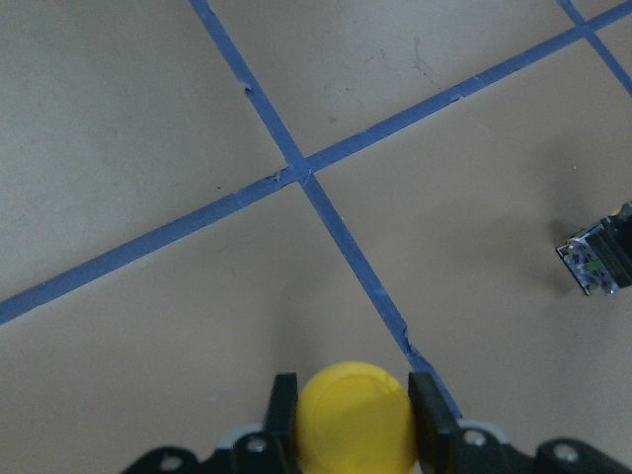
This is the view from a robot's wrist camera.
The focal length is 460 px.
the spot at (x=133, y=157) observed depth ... 24.9 cm.
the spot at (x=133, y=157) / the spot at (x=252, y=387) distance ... 13.7 cm.
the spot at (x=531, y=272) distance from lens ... 26.7 cm.
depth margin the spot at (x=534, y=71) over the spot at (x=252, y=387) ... 8.4 cm.
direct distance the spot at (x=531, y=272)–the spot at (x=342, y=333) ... 11.9 cm.
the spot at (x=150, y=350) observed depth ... 22.3 cm.
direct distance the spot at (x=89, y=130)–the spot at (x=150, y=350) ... 12.4 cm.
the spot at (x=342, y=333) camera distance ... 24.0 cm.
